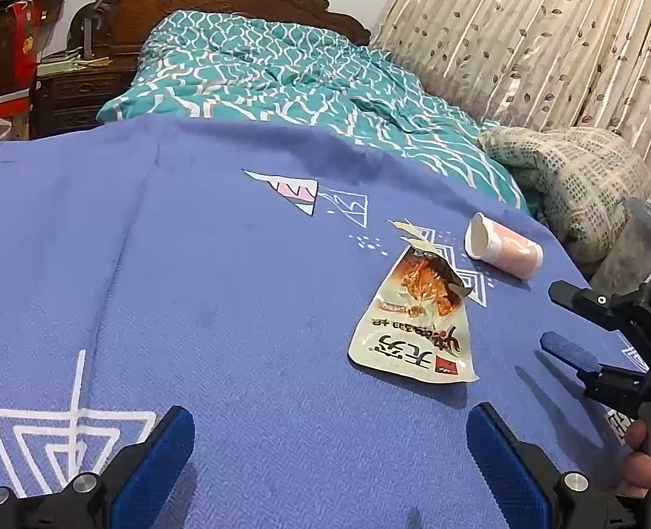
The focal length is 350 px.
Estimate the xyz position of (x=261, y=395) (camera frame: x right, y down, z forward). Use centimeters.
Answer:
(-3.0, 6.0, 15.3)

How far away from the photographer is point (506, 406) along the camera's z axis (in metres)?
0.20

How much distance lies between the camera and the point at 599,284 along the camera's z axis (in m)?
0.61

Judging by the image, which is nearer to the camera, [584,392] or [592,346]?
[584,392]

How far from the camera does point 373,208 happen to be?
0.39 m

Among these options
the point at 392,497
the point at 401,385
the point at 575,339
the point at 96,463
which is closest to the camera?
the point at 96,463

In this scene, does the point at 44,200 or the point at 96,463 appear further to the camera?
the point at 44,200

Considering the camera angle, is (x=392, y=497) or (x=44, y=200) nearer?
(x=392, y=497)

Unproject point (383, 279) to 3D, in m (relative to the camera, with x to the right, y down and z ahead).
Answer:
(0.045, 0.011, 0.270)

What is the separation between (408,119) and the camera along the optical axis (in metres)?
1.03

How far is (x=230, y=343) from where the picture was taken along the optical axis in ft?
0.57

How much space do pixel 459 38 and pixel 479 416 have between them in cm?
203.1

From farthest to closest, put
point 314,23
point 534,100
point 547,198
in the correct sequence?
point 314,23 → point 534,100 → point 547,198

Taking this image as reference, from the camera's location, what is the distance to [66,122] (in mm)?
1187

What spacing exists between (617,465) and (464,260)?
259 mm

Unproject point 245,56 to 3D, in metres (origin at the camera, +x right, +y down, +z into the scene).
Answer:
(-0.333, -0.888, 1.273)

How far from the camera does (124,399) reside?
12.6 cm

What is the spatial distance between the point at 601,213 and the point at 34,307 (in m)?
0.89

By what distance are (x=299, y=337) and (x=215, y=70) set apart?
875mm

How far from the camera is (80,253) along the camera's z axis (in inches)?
7.34

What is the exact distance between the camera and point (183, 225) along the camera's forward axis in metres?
0.25

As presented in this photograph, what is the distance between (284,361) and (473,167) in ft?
2.23

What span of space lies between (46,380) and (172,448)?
89 mm
